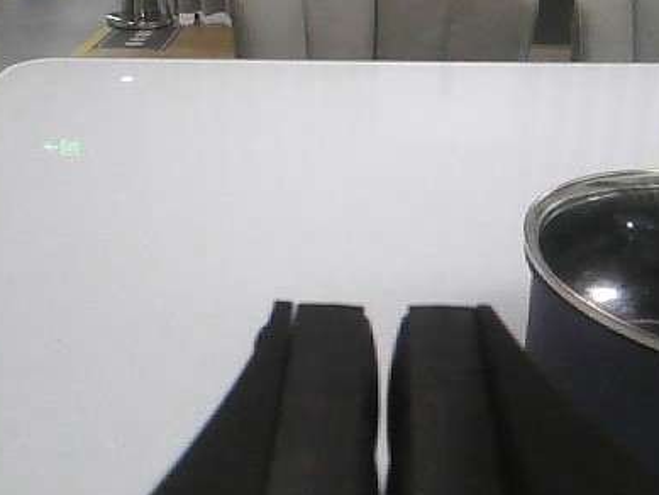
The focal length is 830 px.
Quick one: depth of pixel x=415, y=361, in metres? Roughly is fine. Tell me briefly. Around 0.10 metres.
How much distance separates the camera from pixel x=487, y=87, in metres? Roughly is fine. Answer in a sentence. It's roughly 0.83 metres from the lens.
Is pixel x=429, y=317 less than 0.16 metres away from where the picture was taken? yep
camera to pixel x=587, y=146 distance pls
Use metres. Roughly is fine. Tell me briefly. Roughly 0.69 metres from the viewpoint.
Need depth of pixel x=409, y=448 from the camera. Use metres. Roughly is fine. Answer in a sentence. It's 0.09 metres away.
